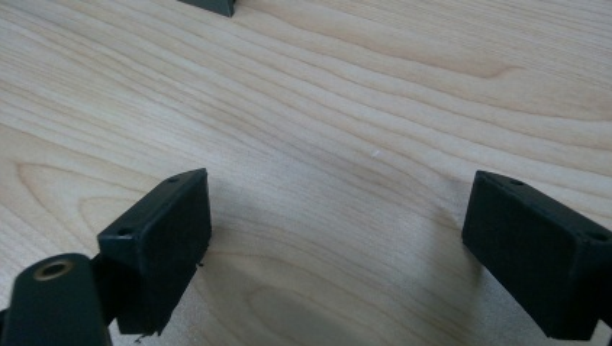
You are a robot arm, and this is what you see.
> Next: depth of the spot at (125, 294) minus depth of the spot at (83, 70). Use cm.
approx. -7.5 centimetres
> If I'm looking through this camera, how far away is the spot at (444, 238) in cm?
approx. 10.1 centimetres
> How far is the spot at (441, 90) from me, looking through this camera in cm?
approx. 12.9 centimetres
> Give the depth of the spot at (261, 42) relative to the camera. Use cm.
approx. 14.3 centimetres
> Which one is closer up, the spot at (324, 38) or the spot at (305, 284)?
the spot at (305, 284)
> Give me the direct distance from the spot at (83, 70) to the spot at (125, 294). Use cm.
approx. 11.9 centimetres
